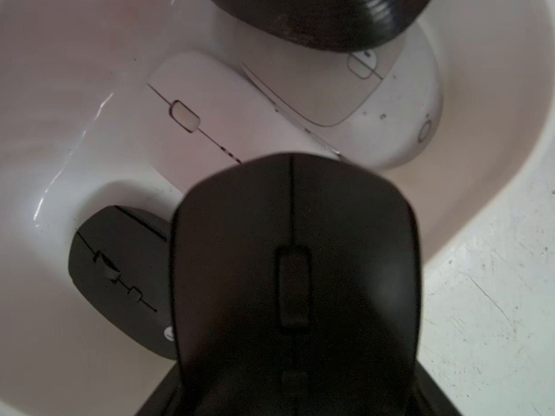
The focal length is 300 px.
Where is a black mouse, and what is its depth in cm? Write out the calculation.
Position in the image: (297, 262)
Edges: (172, 312), (419, 312)
Size in pixels = 419 − 172 = 247 px
True size ≈ 5.5 cm
Distance = focal length × true size ÷ size in pixels = 300 × 5.5 ÷ 247 = 6.7 cm
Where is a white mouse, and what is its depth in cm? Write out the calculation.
Position in the image: (366, 98)
Edges: (267, 95), (441, 96)
Size in pixels = √((441 − 267)² + (96 − 95)²) = 174 px
True size ≈ 7.6 cm
Distance = focal length × true size ÷ size in pixels = 300 × 7.6 ÷ 174 = 13.1 cm
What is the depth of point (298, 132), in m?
0.132
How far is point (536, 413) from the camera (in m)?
0.234
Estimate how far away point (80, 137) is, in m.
0.154
